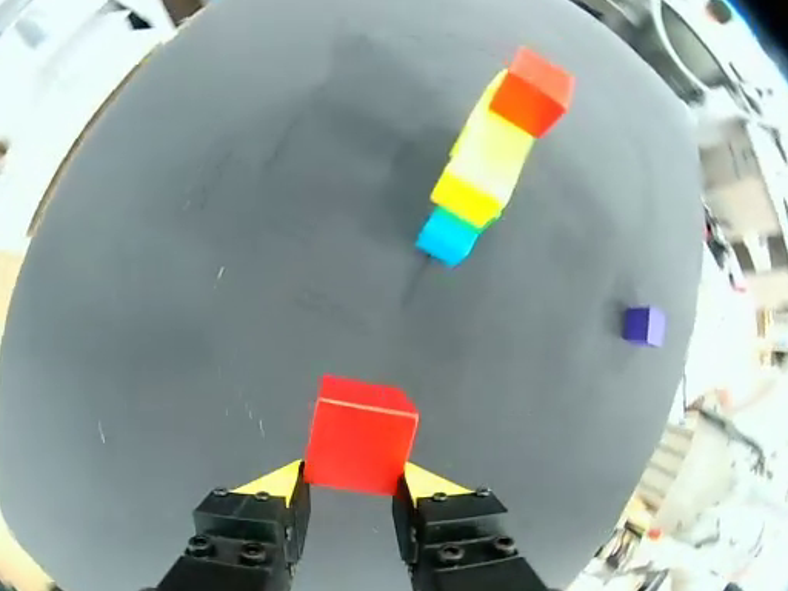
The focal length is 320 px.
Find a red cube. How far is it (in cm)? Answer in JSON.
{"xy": [363, 424], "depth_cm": 9.3}
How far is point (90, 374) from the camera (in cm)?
19.7
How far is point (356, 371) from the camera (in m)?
0.205
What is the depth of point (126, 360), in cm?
19.9
